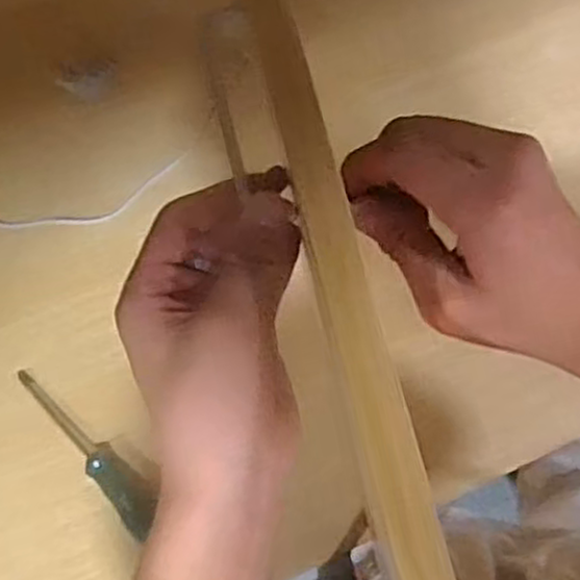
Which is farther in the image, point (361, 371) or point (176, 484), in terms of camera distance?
point (176, 484)

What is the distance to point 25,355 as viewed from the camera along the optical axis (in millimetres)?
677

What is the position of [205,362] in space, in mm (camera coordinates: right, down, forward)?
(-31, 26, 295)

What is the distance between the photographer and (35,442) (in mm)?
672

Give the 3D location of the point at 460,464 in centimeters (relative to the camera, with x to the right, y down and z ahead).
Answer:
(13.8, 13.9, 63.5)

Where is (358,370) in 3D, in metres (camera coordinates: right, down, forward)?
(0.024, 0.027, 0.267)

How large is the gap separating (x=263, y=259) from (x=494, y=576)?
1.089 feet

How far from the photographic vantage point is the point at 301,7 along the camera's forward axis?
0.737 metres

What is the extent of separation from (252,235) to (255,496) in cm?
10.0

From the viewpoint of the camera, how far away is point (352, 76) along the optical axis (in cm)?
74.7

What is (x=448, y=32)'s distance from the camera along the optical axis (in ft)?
2.487

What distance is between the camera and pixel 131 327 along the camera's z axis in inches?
12.49

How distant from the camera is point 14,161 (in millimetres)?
756

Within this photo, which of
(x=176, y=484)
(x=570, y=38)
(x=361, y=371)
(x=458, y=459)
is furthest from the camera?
(x=570, y=38)

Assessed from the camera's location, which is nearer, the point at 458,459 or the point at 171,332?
the point at 171,332

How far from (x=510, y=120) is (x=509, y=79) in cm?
4.2

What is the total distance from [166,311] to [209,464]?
0.201ft

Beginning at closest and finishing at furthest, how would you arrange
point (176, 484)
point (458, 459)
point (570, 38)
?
point (176, 484)
point (458, 459)
point (570, 38)

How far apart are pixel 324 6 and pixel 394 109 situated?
123mm

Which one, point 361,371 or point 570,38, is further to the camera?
point 570,38

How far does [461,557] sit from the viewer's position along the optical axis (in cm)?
55.0

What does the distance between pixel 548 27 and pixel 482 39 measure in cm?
6.4

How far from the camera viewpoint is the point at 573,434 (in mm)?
625
